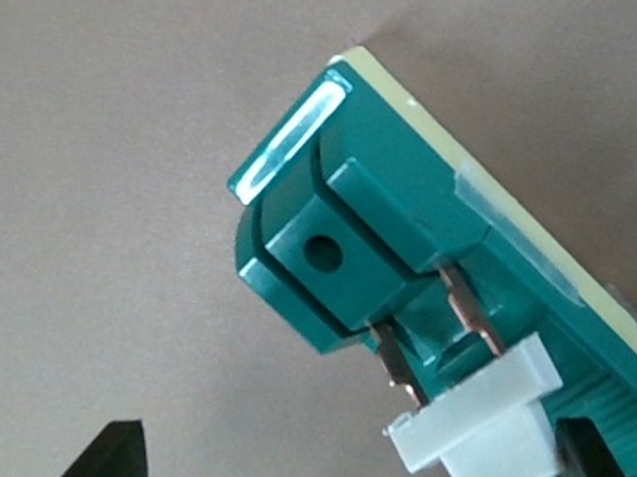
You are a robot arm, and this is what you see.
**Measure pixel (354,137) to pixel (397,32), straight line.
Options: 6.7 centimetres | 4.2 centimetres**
4.2 centimetres

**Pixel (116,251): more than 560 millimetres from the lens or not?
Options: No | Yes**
No

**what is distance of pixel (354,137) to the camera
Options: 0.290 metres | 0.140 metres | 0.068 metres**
0.140 metres

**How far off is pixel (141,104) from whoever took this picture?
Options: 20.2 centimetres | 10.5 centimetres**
20.2 centimetres

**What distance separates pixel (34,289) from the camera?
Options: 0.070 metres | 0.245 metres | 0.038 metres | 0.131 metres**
0.245 metres

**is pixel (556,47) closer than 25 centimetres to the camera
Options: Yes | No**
Yes

